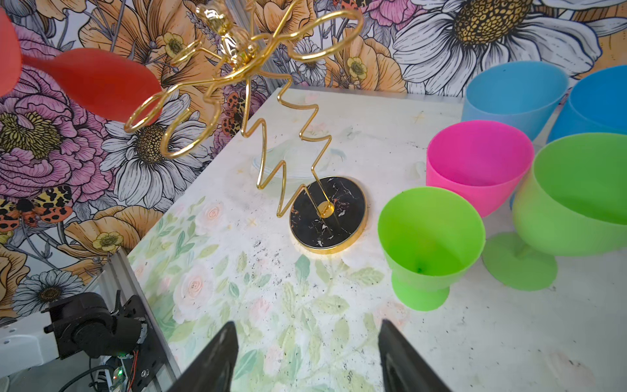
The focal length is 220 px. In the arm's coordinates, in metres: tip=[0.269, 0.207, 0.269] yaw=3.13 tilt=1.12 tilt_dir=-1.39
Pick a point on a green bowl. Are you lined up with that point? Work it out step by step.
Green bowl: pixel (432, 230)
Spot straight below the gripper: (377, 358)
Gap right in the image ≈ 0.094 m
Gap up in the image ≈ 0.108 m
Image right, in the arm's axes = (cos(yaw), sin(yaw)) = (cos(3.13), sin(3.13)) = (-1.000, 0.012)
Image up, in the arm's axes = (-sin(yaw), cos(yaw)) = (-0.012, -1.000)
Move = gap right × image right + gap up × image up = 0.094 × (-1.000, 0.012) + 0.108 × (-0.012, -1.000) = (-0.095, -0.107) m
Goal = tip + move = (0.269, 0.207) + (-0.095, -0.107) = (0.174, 0.100) m
Length of the move = √((-0.095)² + (-0.107)²) = 0.143 m
Lined up (within 0.02 m)? 0.143 ≥ 0.02, so no
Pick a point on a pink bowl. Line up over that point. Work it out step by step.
Pink bowl: pixel (480, 154)
Spot straight below the gripper: (377, 358)
Gap right in the image ≈ 0.162 m
Gap up in the image ≈ 0.175 m
Image right, in the arm's axes = (cos(yaw), sin(yaw)) = (cos(3.13), sin(3.13)) = (-1.000, 0.012)
Image up, in the arm's axes = (-sin(yaw), cos(yaw)) = (-0.012, -1.000)
Move = gap right × image right + gap up × image up = 0.162 × (-1.000, 0.012) + 0.175 × (-0.012, -1.000) = (-0.164, -0.173) m
Goal = tip + move = (0.269, 0.207) + (-0.164, -0.173) = (0.105, 0.034) m
Length of the move = √((-0.164)² + (-0.173)²) = 0.238 m
Lined up before the move (within 0.02 m)? 0.238 ≥ 0.02, so no
